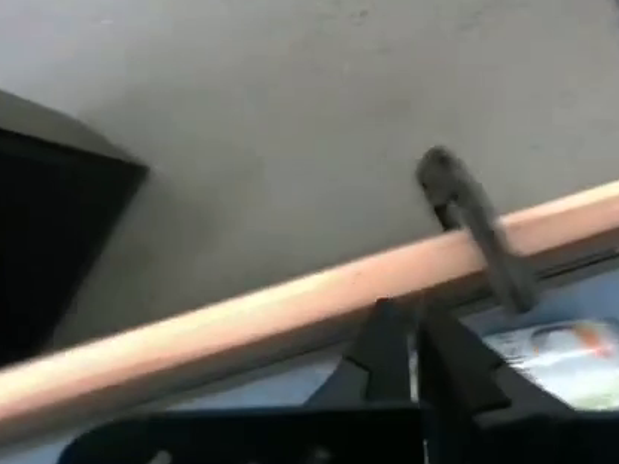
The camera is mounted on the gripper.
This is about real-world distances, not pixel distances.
Measure how far the point at (579, 234) and the point at (0, 446) are from each other. Roughly is fine. Don't use digits.
=> Thirty-five centimetres
How far would I have to move to get from the point at (116, 402) to the point at (94, 354) in a straight line? Roughly is fine. Don't use digits.
=> Three centimetres
Report the point-to-point distance between the point at (12, 403) and the point at (350, 397). Roughly is fine. Don't use digits.
=> Twenty-nine centimetres
What distance separates the point at (350, 388) from the camera? Roughly is fine. Don't use digits.
=> Six centimetres
Of the point at (0, 446) and the point at (579, 234), which is a longer way from the camera?
=> The point at (0, 446)
Please report the distance between the lens and the point at (12, 403). Roughly is fine. Don't use digits.
=> Twenty-nine centimetres
Find the distance between the point at (116, 402) and the camera. Roughly is fine. Don't use digits.
=> Twenty-eight centimetres
how much behind the point at (350, 397) is the point at (94, 354)
Roughly is fine. Don't use digits.
=> Twenty-two centimetres
